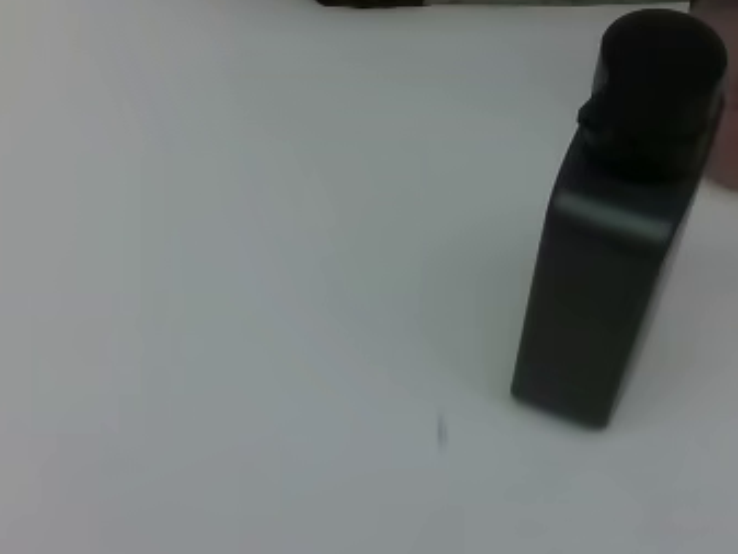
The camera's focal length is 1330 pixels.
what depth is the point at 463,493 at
41.4 cm.
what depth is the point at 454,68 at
53.6 cm.
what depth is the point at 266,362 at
44.2 cm.
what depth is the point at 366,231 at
48.0 cm.
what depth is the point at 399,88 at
52.8 cm.
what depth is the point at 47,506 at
40.6 cm.
